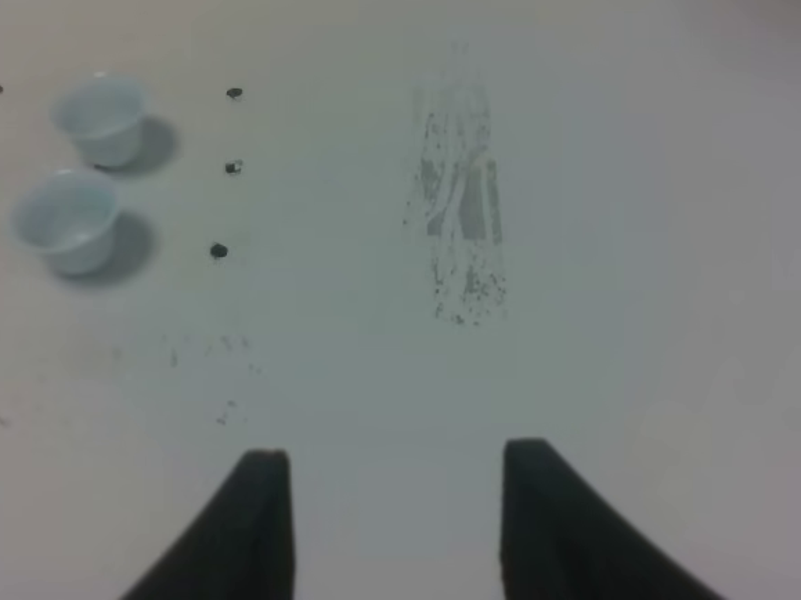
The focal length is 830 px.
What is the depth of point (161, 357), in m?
0.436
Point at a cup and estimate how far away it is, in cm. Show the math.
Pixel: (64, 219)
Endpoints: (39, 184), (110, 255)
Apparent size = sqrt((110 - 39)^2 + (255 - 184)^2) = 100 px
Physical size ≈ 5.4 cm
Distance = focal length * physical size / apparent size = 830 * 5.4 / 100 = 44.8 cm
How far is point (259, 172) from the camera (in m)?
0.520
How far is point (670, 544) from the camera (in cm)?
36.9
